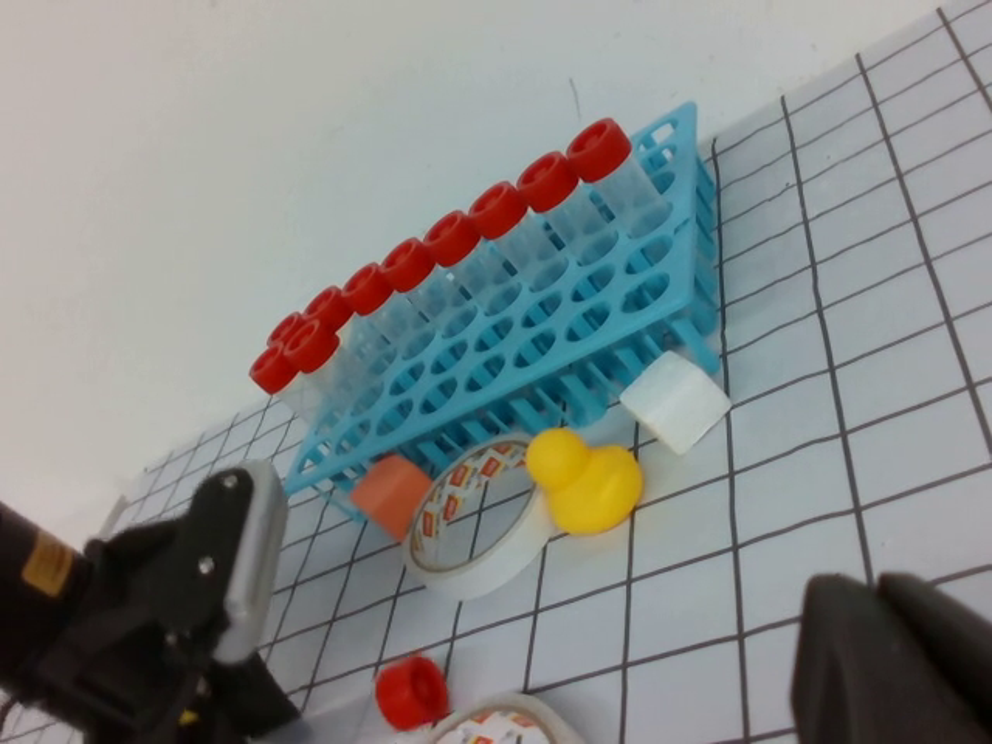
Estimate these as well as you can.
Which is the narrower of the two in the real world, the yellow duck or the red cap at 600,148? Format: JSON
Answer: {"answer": "red cap"}
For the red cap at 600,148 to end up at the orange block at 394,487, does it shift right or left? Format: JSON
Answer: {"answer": "left"}
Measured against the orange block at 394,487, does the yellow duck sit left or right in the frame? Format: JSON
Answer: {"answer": "right"}
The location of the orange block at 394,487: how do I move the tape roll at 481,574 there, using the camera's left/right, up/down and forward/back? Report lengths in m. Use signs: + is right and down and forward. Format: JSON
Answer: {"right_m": -0.044, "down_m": -0.032, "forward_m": 0.057}
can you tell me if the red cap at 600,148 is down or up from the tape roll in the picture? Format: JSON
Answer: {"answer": "up"}
